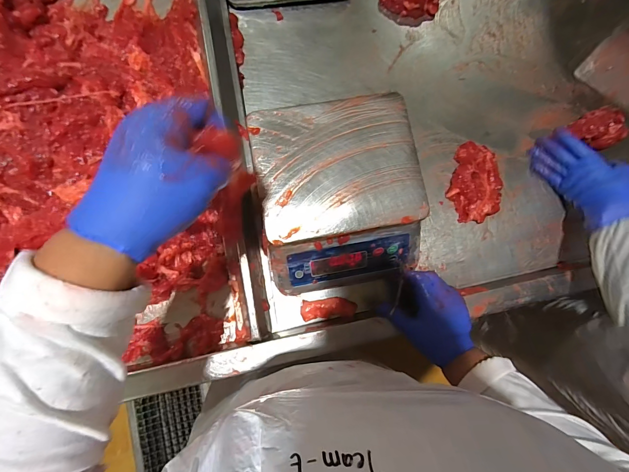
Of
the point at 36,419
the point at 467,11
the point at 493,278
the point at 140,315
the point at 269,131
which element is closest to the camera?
the point at 36,419

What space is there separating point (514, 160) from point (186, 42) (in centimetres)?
61.2

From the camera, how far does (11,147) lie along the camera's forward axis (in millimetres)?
437

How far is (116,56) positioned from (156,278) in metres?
0.371

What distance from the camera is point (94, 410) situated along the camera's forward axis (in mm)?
217

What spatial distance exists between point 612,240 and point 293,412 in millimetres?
505

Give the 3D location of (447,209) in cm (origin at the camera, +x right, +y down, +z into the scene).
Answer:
(23.5, -4.6, 54.2)

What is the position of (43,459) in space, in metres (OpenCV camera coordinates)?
(-0.166, 0.136, 0.188)

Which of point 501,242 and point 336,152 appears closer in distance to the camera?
point 336,152

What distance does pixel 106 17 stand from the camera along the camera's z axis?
543mm

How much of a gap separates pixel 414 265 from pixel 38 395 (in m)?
0.441

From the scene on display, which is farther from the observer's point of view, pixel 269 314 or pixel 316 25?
pixel 316 25

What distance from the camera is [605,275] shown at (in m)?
0.433

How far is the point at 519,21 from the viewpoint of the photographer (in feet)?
2.020

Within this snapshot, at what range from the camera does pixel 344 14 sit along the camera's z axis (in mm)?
595

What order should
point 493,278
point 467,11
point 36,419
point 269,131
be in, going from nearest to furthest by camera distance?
point 36,419
point 269,131
point 493,278
point 467,11

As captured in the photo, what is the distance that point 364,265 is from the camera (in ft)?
1.535

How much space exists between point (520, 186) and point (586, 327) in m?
0.281

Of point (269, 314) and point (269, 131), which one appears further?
point (269, 314)

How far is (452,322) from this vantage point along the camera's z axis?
43.2cm

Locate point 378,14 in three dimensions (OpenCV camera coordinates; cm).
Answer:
(12.3, -42.8, 59.3)

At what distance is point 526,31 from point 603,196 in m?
0.379

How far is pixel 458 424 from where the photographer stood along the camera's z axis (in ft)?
0.700
